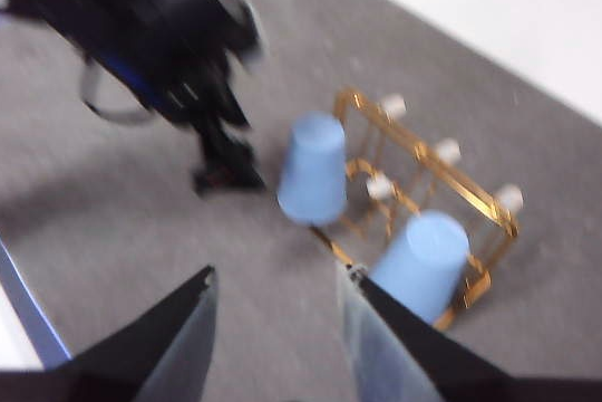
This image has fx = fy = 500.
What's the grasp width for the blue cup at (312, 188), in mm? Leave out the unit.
63
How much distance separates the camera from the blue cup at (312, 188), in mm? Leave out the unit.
529
